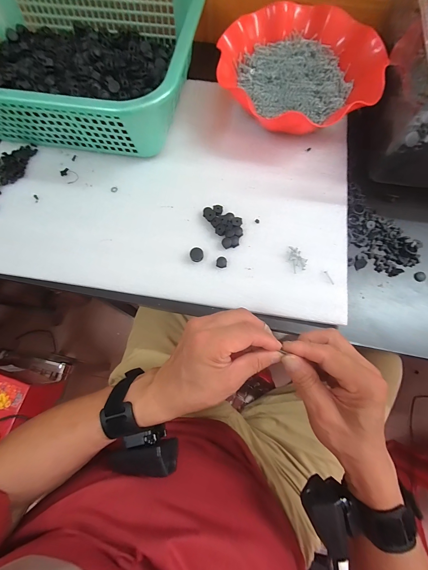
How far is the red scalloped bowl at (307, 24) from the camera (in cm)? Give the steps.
Edges: (217, 65), (387, 65)
Actual size ≈ 25.1 cm
Size in the image = 387 − 217 = 170 px
Focal length ≈ 250 px
Depth = focal length × actual size / size in the image = 250 × 25.1 / 170 = 36.9 cm
